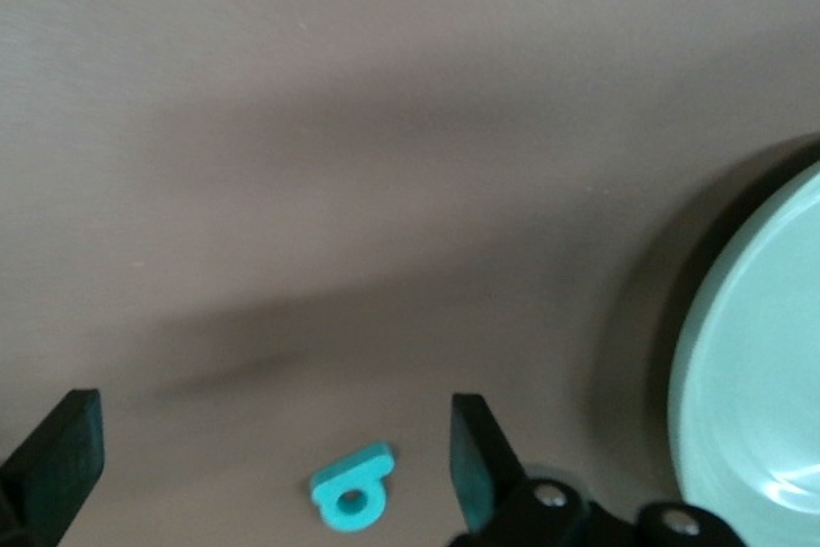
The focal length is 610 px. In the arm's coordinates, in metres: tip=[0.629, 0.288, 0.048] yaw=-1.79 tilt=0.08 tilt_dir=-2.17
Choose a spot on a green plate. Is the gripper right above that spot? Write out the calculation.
Green plate: pixel (745, 376)
Where the gripper would land: (279, 335)
Error right in the image ≈ 0.174 m
Error up in the image ≈ -0.023 m
Image right, in the arm's axes = (cos(yaw), sin(yaw)) = (cos(-1.79), sin(-1.79)) = (-0.217, -0.976)
Image up, in the arm's axes = (-sin(yaw), cos(yaw)) = (0.976, -0.217)
Move = error right × image right + error up × image up = 0.174 × (-0.217, -0.976) + (-0.023) × (0.976, -0.217) = (-0.060, -0.165) m
Goal = tip + move = (0.629, 0.288) + (-0.060, -0.165) = (0.569, 0.123) m
Distance to move = √((-0.060)² + (-0.165)²) = 0.176 m
Lined up (within 0.02 m)? 0.176 ≥ 0.02, so no
